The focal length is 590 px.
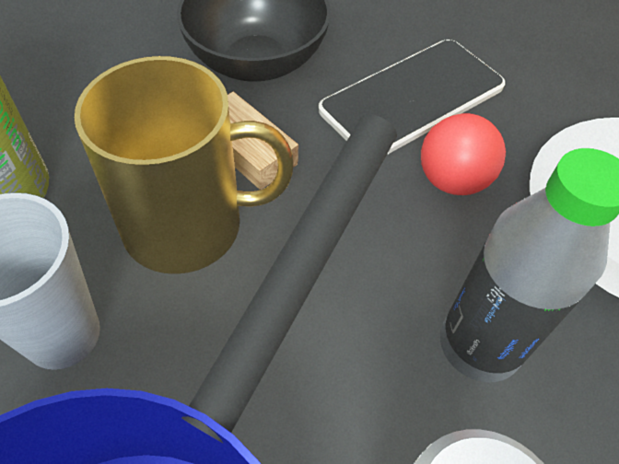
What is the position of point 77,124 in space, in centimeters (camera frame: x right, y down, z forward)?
(-12.4, -5.7, 30.9)

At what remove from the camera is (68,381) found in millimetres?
343

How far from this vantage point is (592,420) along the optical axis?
34.5 centimetres

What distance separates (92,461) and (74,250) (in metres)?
0.114

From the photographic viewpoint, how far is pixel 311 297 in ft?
1.251

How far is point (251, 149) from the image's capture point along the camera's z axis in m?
0.422

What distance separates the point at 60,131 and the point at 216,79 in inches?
7.40

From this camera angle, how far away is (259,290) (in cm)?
26.9

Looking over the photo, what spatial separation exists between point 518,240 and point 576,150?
0.045 meters

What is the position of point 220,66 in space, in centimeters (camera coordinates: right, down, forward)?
(-6.9, -12.8, 45.3)

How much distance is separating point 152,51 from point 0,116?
0.195 m

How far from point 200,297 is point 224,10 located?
10.90 inches

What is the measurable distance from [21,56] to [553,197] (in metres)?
0.457

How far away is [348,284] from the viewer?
0.388m

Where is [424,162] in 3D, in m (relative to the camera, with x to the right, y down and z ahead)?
(0.080, -0.048, 0.414)

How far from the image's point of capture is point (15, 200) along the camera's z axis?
295 millimetres

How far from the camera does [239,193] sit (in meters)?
0.387

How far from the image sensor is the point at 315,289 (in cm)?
38.5
